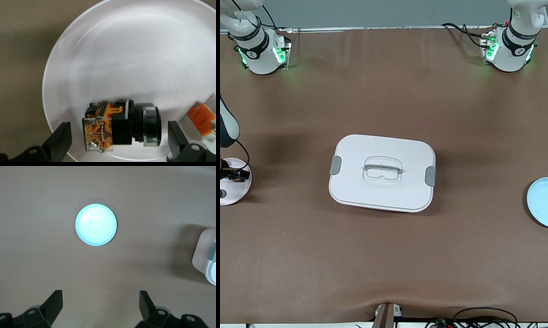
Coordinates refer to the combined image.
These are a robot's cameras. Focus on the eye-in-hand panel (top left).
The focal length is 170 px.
The orange switch at (x=120, y=125) is located 2.9 centimeters from the end effector's fingertips.
